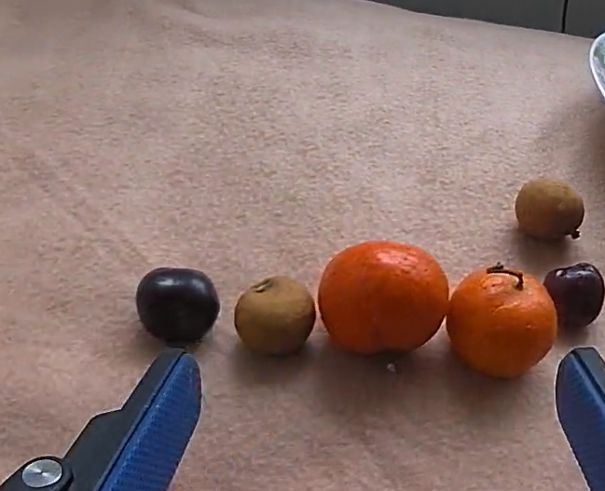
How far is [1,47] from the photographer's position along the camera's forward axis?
293 mm

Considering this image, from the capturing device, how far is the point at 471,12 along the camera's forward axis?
0.48 meters

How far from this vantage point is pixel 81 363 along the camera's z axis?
0.582 ft

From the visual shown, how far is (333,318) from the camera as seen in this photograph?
6.84 inches

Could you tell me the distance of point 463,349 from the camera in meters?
0.18

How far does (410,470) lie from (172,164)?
15.8cm

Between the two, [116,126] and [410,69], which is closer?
[116,126]

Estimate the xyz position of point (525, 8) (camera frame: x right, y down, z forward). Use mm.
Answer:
(205, -222, 474)

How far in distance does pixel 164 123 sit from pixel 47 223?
75 mm

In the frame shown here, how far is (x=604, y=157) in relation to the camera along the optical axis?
0.873ft

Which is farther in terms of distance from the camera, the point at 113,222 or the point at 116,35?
the point at 116,35

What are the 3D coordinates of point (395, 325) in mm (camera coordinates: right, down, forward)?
(27, 24, 169)

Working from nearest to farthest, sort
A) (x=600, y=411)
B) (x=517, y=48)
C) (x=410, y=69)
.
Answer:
(x=600, y=411) < (x=410, y=69) < (x=517, y=48)

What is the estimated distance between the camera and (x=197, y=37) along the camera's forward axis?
0.997 ft

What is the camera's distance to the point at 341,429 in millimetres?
169

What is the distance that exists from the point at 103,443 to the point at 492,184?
0.676 feet

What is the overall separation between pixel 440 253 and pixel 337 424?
0.08 metres

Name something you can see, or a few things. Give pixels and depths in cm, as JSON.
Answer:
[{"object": "pink cloth", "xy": [109, 143], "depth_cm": 24.7}]
